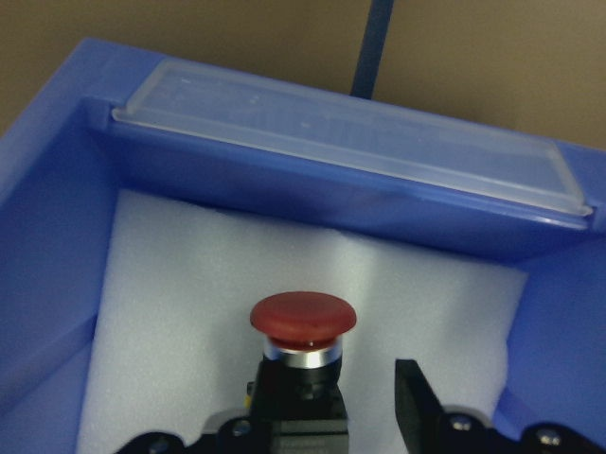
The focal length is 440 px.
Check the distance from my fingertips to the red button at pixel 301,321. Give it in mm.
31 mm, roughly.
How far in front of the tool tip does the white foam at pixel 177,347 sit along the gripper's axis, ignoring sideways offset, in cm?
2.3 cm from the fingertips.
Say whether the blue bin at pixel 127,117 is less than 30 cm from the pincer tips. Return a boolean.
true
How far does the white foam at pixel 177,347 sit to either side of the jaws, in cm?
Roughly 6.5 cm left.
